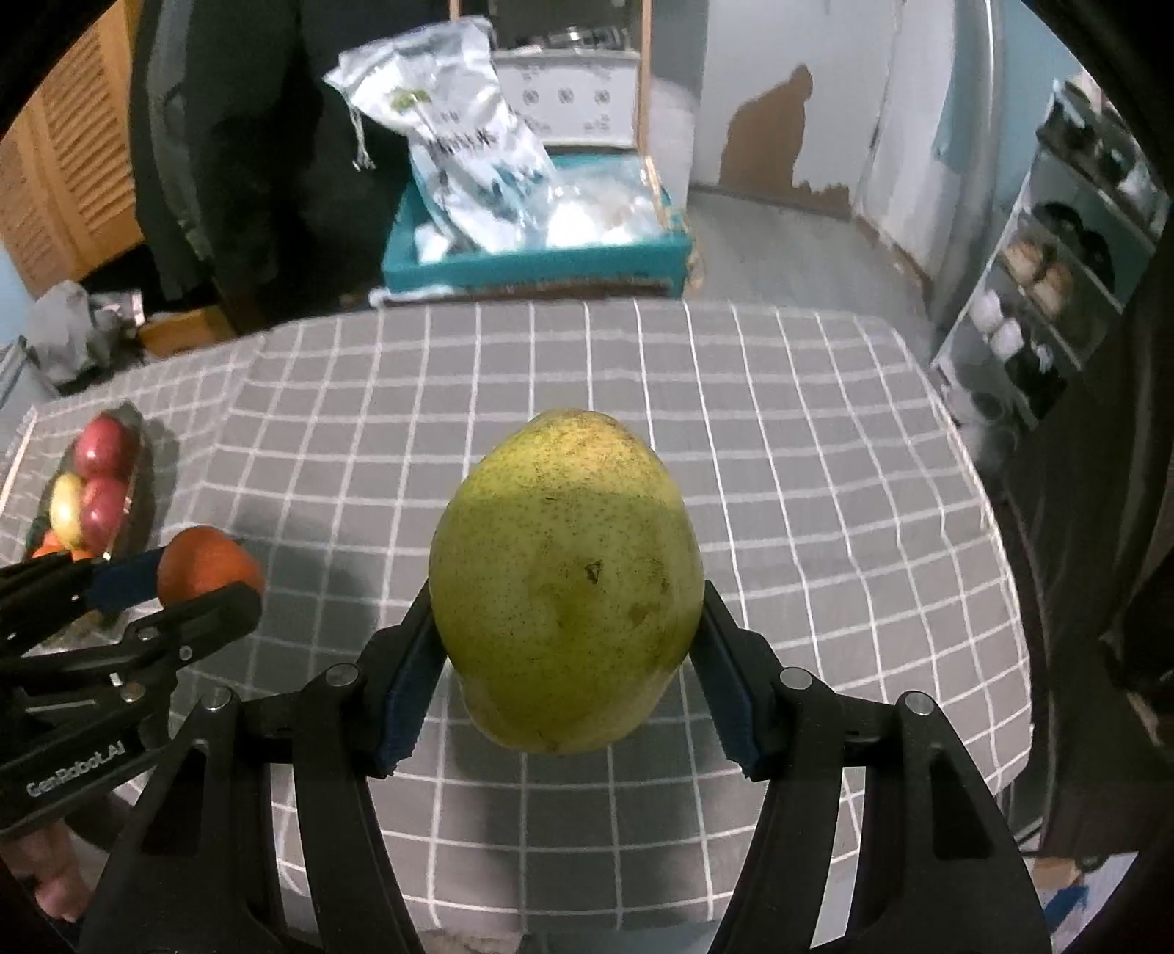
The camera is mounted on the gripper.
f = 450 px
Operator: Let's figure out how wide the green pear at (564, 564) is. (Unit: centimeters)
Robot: 5.6 cm
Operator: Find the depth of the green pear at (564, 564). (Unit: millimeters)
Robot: 76 mm
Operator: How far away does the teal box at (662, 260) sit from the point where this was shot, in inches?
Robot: 17.9 in
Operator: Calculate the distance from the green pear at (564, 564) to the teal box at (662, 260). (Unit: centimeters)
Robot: 46.8 cm
